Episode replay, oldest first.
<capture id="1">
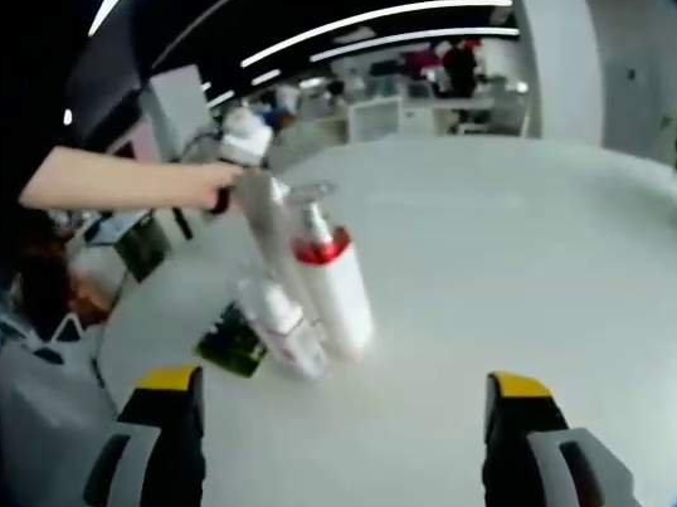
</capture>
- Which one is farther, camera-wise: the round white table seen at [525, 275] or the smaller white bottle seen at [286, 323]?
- the round white table
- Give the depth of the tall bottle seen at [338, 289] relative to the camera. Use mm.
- approx. 204 mm
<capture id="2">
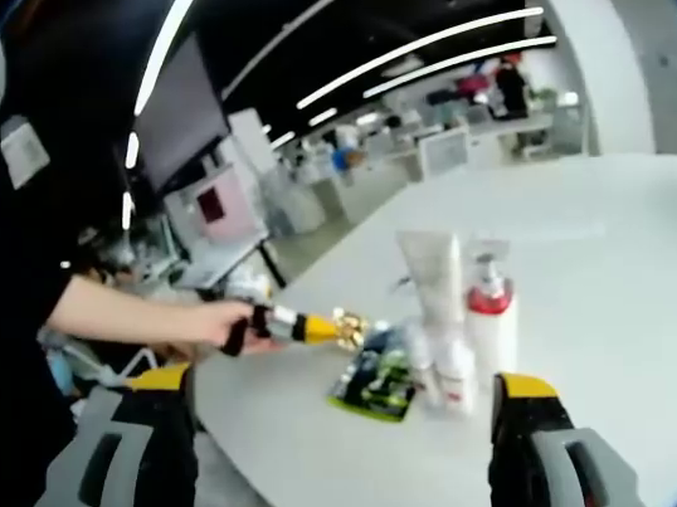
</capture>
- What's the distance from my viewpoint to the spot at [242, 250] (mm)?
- approx. 737 mm
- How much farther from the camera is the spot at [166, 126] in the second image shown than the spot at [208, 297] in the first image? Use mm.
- 249 mm
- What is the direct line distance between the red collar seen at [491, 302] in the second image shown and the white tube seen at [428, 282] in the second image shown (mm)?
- approx. 59 mm
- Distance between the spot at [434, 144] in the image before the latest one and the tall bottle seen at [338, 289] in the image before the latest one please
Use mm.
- approx. 816 mm
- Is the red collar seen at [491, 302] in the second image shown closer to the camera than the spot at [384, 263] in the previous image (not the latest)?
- yep
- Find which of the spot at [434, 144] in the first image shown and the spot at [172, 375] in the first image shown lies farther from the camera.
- the spot at [434, 144] in the first image shown
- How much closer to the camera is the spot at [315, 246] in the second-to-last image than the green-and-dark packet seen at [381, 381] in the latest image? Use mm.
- 113 mm
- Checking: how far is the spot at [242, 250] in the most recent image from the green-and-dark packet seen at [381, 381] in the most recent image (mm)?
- approx. 571 mm
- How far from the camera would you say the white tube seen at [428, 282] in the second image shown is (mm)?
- approx. 223 mm
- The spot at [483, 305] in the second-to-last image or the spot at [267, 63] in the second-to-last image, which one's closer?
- the spot at [483, 305] in the second-to-last image
